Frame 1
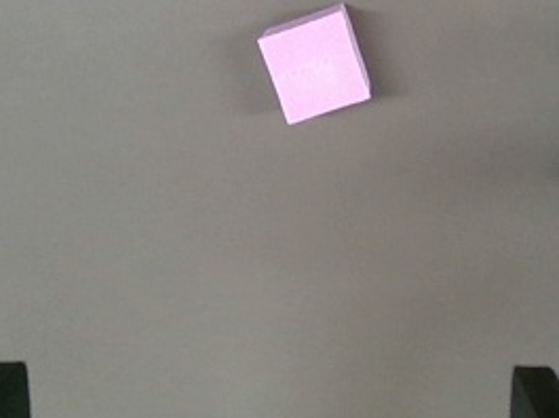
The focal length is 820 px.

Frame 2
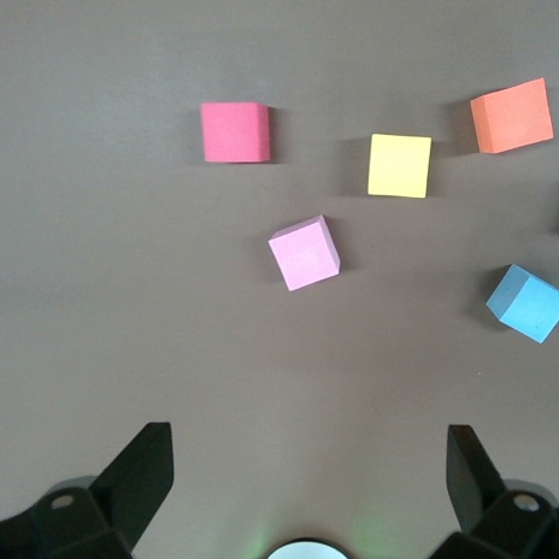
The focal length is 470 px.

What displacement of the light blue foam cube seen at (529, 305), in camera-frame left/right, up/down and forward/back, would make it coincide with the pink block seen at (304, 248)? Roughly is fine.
Left: 25 centimetres / up: 6 centimetres / back: 1 centimetre
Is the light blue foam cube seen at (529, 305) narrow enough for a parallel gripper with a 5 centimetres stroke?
No
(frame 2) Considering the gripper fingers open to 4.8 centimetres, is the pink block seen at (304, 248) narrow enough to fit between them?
No
